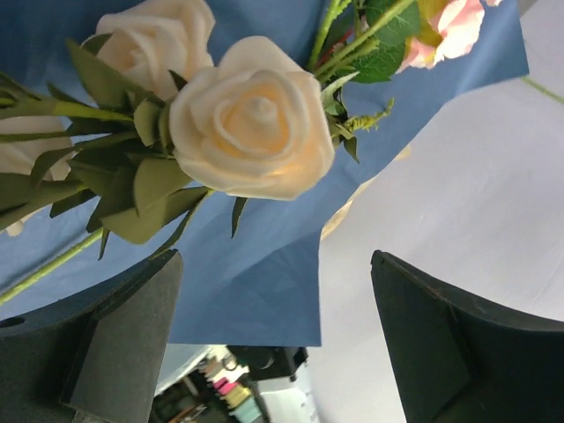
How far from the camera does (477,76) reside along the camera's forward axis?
0.461m

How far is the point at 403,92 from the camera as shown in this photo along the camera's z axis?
0.394 meters

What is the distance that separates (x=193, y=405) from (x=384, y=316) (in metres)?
3.312

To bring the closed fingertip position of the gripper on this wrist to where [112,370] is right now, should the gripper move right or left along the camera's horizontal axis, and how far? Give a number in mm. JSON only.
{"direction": "left", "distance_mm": 40}

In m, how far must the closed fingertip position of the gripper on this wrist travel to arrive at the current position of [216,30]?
0.104

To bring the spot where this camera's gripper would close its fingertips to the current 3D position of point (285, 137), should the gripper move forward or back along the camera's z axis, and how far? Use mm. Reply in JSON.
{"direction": "back", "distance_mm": 57}

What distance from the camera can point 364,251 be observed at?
724mm

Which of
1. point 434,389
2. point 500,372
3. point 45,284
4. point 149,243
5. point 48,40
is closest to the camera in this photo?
point 500,372

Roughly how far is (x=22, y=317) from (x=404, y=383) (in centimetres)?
10.7

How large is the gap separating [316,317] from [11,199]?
42.9 centimetres

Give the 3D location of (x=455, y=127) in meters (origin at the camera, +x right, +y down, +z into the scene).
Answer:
(0.313, -0.157, 0.625)

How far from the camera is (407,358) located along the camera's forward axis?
107 mm

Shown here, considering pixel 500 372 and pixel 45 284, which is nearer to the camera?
pixel 500 372

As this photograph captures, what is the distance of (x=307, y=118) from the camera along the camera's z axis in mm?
95

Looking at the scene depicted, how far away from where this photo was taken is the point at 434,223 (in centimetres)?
65.5

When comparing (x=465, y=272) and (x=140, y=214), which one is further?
(x=465, y=272)

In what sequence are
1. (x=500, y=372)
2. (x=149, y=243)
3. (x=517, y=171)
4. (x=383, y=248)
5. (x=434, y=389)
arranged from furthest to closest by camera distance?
(x=383, y=248), (x=517, y=171), (x=149, y=243), (x=434, y=389), (x=500, y=372)

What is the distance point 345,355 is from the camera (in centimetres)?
77.2

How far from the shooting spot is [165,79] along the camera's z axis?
10.6 centimetres

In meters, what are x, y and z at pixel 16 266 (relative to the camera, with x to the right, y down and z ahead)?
(-0.141, 0.028, 0.181)

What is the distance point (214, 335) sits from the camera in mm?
398

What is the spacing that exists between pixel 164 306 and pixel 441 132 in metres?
0.637

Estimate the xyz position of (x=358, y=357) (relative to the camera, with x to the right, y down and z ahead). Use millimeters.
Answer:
(166, 317, 758)

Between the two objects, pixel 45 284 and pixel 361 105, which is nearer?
pixel 45 284

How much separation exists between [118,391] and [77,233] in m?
0.131

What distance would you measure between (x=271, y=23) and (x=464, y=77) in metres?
0.389

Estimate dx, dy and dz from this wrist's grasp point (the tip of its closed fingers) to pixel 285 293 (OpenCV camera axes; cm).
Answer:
(0.8, 8.9, 31.9)
